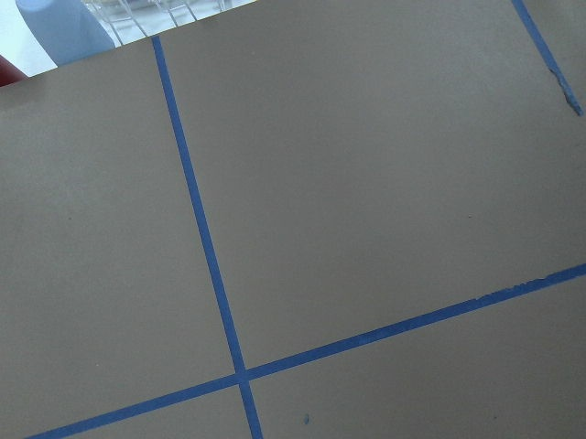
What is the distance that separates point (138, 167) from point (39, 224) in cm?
12.3

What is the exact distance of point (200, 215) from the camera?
448mm

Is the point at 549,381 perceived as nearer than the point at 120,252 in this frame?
Yes

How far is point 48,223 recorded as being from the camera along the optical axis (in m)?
0.462

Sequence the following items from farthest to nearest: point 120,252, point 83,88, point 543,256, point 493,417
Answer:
point 83,88 → point 120,252 → point 543,256 → point 493,417

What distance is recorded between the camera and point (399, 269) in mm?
416

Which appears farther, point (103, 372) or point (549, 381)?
point (103, 372)

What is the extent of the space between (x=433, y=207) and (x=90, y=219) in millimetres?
361

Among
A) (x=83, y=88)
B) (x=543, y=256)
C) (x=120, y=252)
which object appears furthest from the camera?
(x=83, y=88)

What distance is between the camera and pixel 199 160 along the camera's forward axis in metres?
0.462

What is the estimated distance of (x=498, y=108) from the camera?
0.443 m

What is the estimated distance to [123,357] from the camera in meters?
0.423

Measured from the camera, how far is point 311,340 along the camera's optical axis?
1.344 feet

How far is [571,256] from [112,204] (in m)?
0.467

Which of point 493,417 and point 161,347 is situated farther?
point 161,347

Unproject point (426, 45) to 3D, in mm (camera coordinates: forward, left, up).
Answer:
(467, -146, 194)

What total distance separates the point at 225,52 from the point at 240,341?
0.321 metres

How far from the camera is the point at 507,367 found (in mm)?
388

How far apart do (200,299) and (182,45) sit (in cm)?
29.4

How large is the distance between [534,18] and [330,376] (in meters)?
0.437

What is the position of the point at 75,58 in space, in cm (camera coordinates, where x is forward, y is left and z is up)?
(51.7, 26.5, 19.9)

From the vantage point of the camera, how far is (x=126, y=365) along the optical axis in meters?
0.421

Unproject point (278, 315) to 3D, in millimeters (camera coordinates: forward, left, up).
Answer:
(418, 14, -91)
